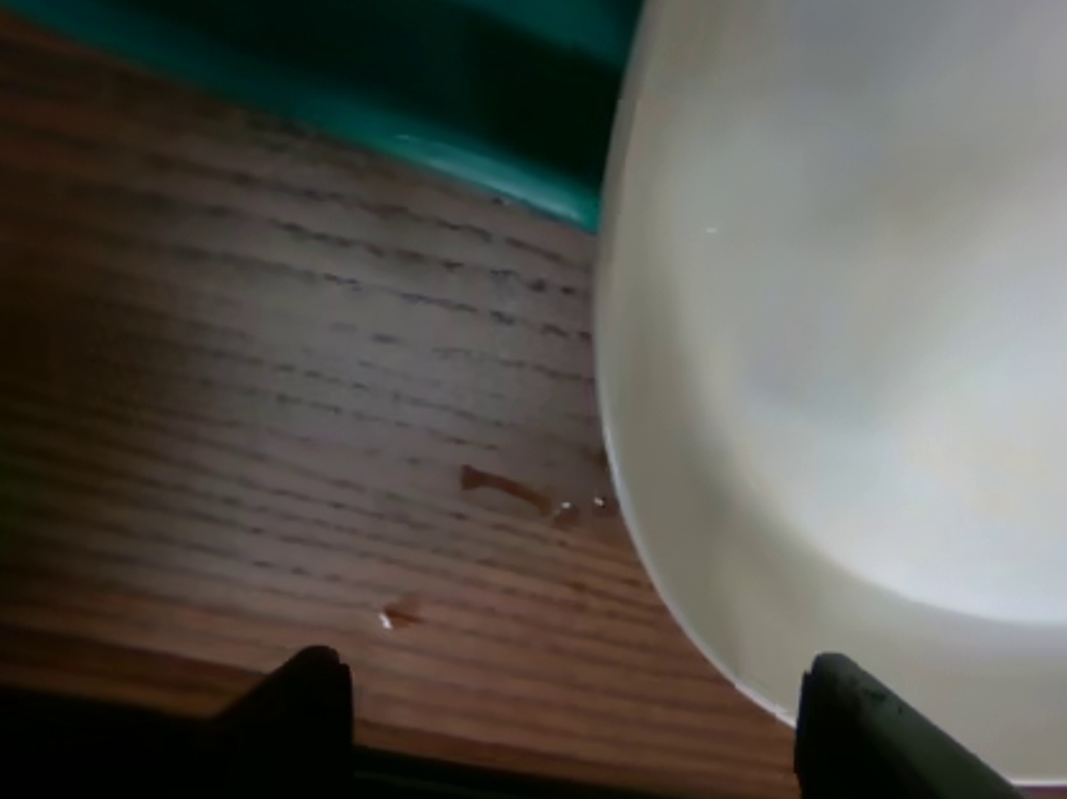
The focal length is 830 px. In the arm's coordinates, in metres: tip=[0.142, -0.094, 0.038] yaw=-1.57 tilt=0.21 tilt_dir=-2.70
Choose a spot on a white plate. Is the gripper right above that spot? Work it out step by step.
White plate: at (994, 310)
Spot straight below the gripper: (544, 415)
Offset right in the picture ≈ 0.069 m
Offset up in the picture ≈ 0.020 m
Picture right, in the arm's axes = (cos(yaw), sin(yaw)) = (cos(-1.57), sin(-1.57)) = (0.001, -1.000)
Picture up, in the arm's axes = (-sin(yaw), cos(yaw)) = (1.000, 0.001)
Move = offset right · picture right + offset up · picture up = 0.069 · (0.001, -1.000) + 0.020 · (1.000, 0.001) = (0.020, -0.069) m
Goal = tip + move = (0.142, -0.094) + (0.020, -0.069) = (0.162, -0.163) m
Length of the move = √(0.020² + (-0.069)²) = 0.072 m
Lined up (within 0.02 m)? 0.072 ≥ 0.02, so no
